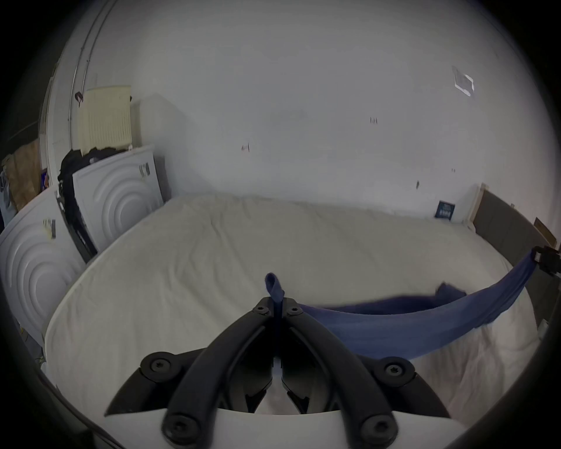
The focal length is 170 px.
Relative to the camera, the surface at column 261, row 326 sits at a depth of 2.9 inches.
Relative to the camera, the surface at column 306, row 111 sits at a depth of 26.4 inches.
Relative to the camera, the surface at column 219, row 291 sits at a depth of 13.6 inches.
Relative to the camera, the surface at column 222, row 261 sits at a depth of 17.0 inches.
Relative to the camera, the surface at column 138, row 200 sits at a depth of 28.8 inches.
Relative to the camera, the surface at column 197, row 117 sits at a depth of 29.8 inches.
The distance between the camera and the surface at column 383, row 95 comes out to 21.3 inches.
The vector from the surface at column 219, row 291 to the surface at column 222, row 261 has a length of 4.1 inches.
